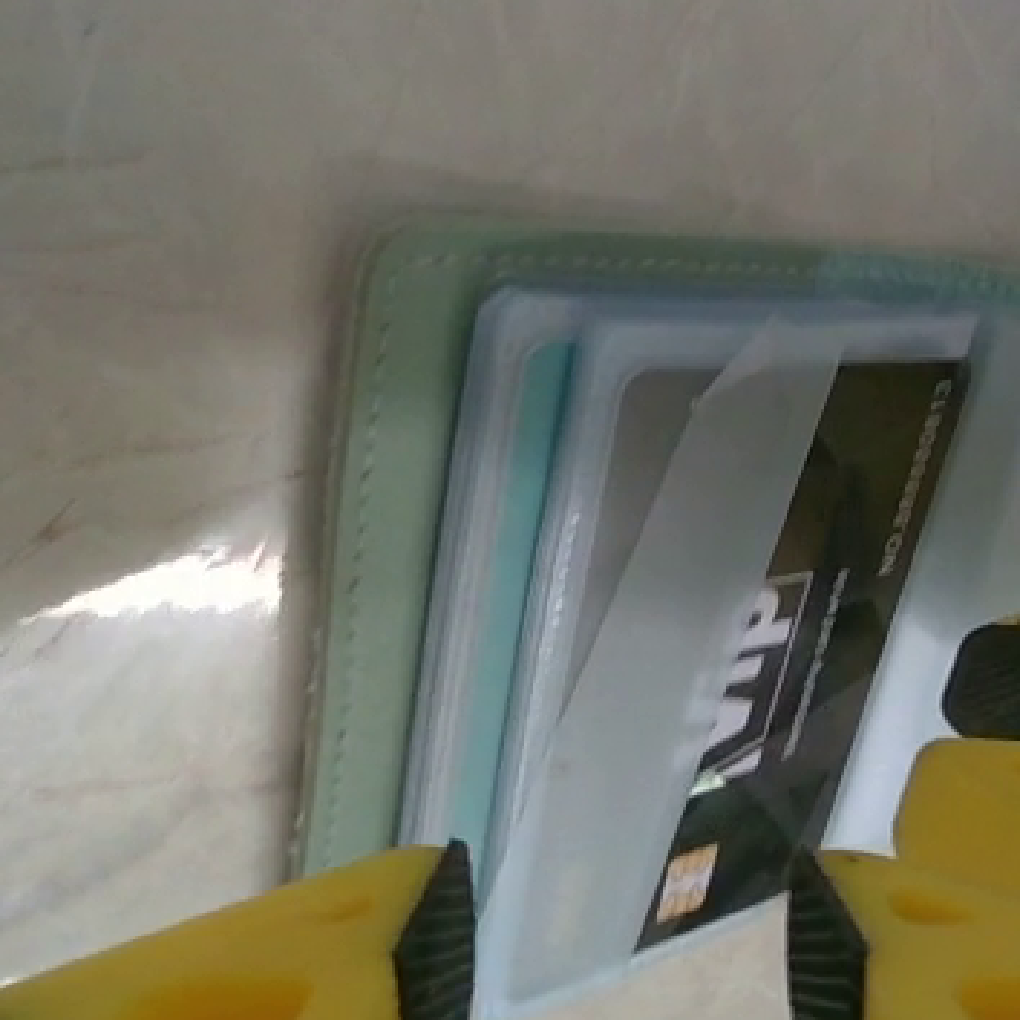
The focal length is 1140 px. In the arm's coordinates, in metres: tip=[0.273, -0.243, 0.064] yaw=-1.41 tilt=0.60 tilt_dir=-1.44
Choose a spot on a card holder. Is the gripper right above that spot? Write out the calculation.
Card holder: pixel (367, 563)
Going straight down, the gripper lands at: (435, 684)
Error right in the picture: about -0.003 m
Error up in the picture: about 0.014 m
Picture right, in the arm's axes = (cos(yaw), sin(yaw)) = (cos(-1.41), sin(-1.41)) = (0.160, -0.987)
Picture up, in the arm's axes = (-sin(yaw), cos(yaw)) = (0.987, 0.160)
Move = error right * picture right + error up * picture up = -0.003 * (0.160, -0.987) + 0.014 * (0.987, 0.160) = (0.013, 0.005) m
Target = tip + move = (0.273, -0.243) + (0.013, 0.005) = (0.286, -0.238) m
Length of the move = sqrt(0.013^2 + 0.005^2) = 0.014 m
Lined up (within 0.02 m)? 0.014 < 0.02, so yes
